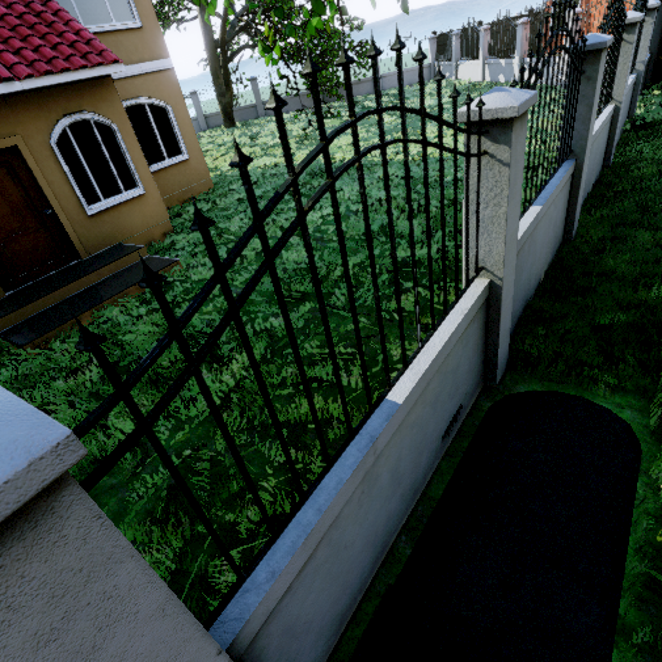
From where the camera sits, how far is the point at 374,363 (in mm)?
4915

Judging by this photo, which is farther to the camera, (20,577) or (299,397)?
(299,397)

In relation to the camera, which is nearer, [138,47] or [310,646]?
[310,646]

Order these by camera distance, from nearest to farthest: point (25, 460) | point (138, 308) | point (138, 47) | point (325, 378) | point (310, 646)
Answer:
1. point (25, 460)
2. point (310, 646)
3. point (325, 378)
4. point (138, 308)
5. point (138, 47)

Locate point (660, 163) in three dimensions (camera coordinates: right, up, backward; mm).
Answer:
(6485, 3264, -8536)

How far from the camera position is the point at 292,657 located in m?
2.08

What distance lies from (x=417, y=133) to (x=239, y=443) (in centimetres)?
1394

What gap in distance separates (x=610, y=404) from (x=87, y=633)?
425cm

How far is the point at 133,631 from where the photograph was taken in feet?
3.57

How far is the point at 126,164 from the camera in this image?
9.13 m

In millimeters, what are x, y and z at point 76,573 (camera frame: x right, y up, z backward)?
(-592, -567, -936)

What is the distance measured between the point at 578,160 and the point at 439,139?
15.4 ft

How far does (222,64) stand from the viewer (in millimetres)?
24235

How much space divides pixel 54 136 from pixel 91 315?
11.7 feet

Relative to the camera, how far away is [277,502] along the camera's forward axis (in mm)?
3165

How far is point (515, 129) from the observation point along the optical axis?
3.09 meters

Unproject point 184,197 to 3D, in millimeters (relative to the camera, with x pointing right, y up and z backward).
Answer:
(-4302, 3857, -12683)

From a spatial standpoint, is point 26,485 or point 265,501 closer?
point 26,485

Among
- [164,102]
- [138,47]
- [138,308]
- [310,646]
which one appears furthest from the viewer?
[164,102]

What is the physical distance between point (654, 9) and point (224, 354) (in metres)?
12.5

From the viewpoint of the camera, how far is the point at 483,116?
3.05 m

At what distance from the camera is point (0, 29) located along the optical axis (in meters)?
7.56

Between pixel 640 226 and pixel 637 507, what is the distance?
5167mm
